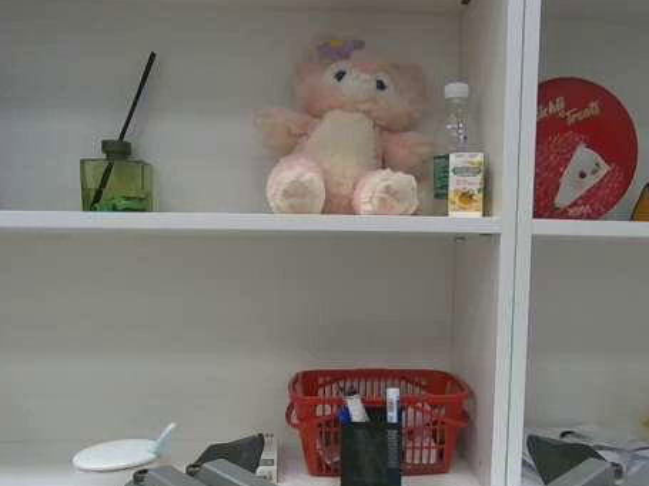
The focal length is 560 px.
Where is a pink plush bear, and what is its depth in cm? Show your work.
Pixel: (353, 150)
Edges: (257, 126), (412, 128)
Size in pixels = √((412 - 257)² + (128 - 126)²) = 155 px
Real size ≈ 22.1 cm
Depth = focal length × real size / size in pixels = 560 × 22.1 / 155 = 79.8 cm
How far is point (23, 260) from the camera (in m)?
0.846
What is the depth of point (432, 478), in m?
0.751
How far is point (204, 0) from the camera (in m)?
0.800
